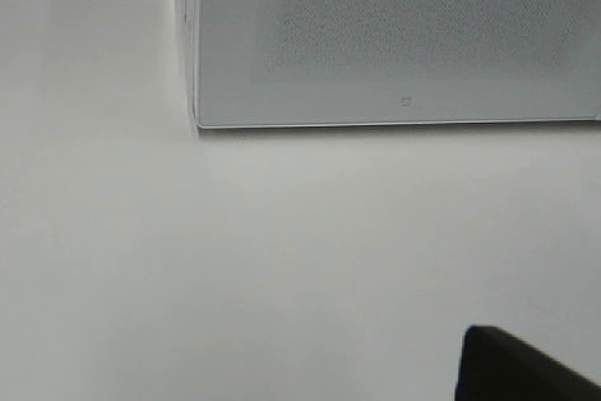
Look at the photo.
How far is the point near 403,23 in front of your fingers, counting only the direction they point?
Around 37.2 cm.
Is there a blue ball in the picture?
No, there is no blue ball in view.
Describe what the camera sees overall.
A plain, pale grey surface fills most of the view. At the top is part of a grey, box-like object with a finely dotted panel and a straight lower edge. A dark, blurry shape pokes in at the bottom right corner.
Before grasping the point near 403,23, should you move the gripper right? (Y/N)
Y.
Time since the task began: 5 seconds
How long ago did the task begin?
The task began 5 seconds ago.
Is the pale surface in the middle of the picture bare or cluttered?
It is bare.
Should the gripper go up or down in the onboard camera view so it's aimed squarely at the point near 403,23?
Up.
